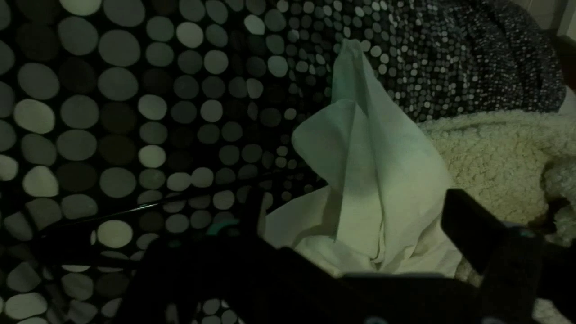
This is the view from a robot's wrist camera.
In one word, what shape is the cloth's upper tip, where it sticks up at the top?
Pointed
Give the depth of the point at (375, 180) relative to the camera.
13.3 inches
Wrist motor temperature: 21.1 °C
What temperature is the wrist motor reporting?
21.1 °C
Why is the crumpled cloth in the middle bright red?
It isn't red; it's pale, whitish.
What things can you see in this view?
A crumpled pale cloth, a patterned black fabric, a fluffy cream-coloured fabric and dark gripper parts are in view.
